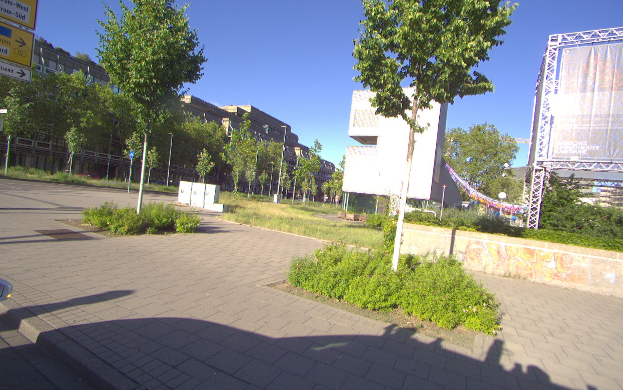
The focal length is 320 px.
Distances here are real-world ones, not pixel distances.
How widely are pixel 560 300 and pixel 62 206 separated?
15.4 m

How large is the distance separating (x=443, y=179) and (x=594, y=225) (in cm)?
2565

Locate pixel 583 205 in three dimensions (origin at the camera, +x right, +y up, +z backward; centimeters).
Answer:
(1135, -8, -1341)

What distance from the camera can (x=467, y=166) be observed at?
7548cm

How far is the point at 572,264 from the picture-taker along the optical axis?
7105 mm

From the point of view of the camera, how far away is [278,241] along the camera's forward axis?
895 cm

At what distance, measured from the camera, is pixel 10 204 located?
11.0 m

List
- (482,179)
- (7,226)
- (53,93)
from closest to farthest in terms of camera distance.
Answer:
(7,226), (53,93), (482,179)

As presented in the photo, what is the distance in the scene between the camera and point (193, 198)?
1962 centimetres

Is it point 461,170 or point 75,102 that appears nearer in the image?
point 75,102

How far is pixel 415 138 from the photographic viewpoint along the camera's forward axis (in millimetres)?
5313

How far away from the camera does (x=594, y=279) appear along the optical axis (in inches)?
271

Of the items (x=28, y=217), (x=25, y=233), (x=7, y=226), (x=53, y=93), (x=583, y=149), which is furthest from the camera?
(x=53, y=93)

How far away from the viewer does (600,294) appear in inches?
270

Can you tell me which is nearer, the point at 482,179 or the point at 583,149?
the point at 583,149

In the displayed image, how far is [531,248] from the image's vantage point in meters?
7.49

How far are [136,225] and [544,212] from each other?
622 inches

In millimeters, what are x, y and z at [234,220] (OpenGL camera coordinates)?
(-3050, -622, -12413)

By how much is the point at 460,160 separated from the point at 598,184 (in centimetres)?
5825

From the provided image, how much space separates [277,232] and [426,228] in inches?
191

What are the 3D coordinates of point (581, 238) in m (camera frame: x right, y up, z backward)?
(9.49, -1.17, -11.31)

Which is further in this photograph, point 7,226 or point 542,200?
point 542,200

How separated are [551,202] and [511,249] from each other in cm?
860
